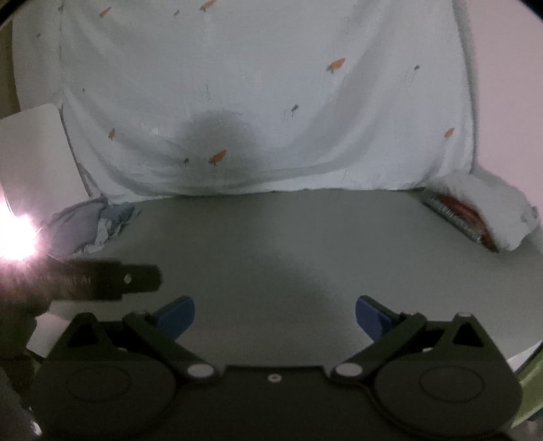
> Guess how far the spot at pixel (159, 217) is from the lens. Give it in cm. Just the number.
83.0
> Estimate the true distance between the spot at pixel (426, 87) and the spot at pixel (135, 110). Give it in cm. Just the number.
109.6
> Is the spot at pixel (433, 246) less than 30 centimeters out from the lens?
No.
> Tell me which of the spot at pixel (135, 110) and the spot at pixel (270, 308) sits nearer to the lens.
spot at pixel (270, 308)
